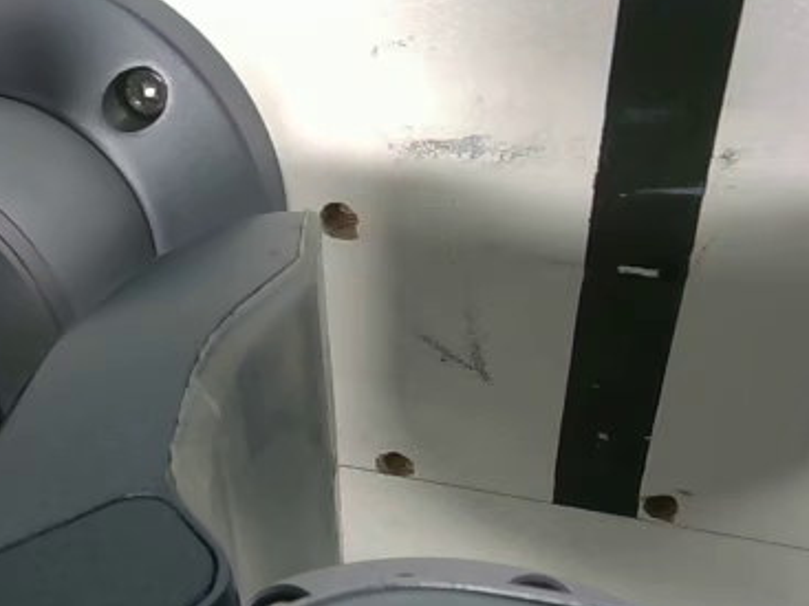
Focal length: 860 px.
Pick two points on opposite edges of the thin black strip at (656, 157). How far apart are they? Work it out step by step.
Actual span: about 1.9 cm
Opposite edges: (601, 146), (705, 168)
Span in the image = sqrt((705 - 601)^2 + (168 - 146)^2) = 106 px
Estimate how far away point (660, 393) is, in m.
0.19
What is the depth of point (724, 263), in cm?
16.8
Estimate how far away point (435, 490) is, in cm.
22.3
